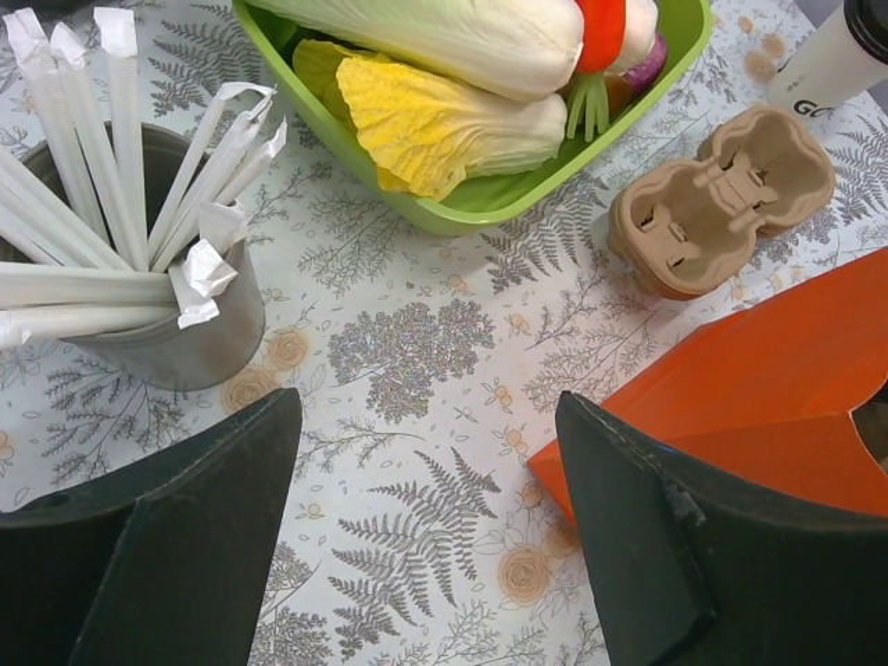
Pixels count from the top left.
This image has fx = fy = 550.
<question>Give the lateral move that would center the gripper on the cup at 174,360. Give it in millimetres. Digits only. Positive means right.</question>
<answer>-139</answer>
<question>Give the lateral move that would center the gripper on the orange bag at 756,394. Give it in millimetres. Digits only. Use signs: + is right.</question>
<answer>152</answer>
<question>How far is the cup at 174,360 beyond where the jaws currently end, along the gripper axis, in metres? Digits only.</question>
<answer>0.095</answer>
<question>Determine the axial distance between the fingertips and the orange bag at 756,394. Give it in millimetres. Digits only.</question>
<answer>60</answer>
